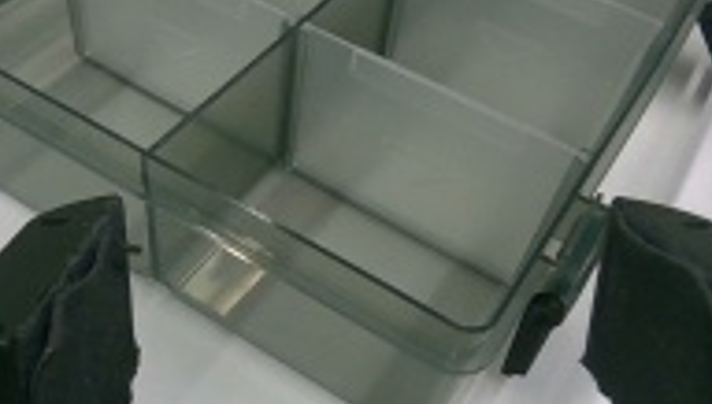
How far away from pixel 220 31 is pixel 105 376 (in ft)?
0.35

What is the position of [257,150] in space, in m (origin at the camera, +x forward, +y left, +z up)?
(0.181, 0.022, 0.011)

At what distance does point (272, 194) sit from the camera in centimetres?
19.1

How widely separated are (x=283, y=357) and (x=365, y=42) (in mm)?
87

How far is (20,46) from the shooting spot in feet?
0.63

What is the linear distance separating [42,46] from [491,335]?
138 millimetres

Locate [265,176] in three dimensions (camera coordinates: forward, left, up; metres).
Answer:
(0.191, 0.022, 0.006)

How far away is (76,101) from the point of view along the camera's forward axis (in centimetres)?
20.3

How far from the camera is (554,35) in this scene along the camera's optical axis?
0.645 ft

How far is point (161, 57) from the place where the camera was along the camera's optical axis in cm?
19.7

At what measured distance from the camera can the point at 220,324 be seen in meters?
0.16

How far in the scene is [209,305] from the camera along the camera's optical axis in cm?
16.1

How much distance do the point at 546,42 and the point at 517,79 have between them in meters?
0.01

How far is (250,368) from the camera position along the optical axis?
0.16 m

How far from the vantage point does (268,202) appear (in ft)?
0.62

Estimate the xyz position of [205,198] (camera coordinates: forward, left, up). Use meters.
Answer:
(0.133, 0.025, 0.000)

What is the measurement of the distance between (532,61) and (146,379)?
119 millimetres
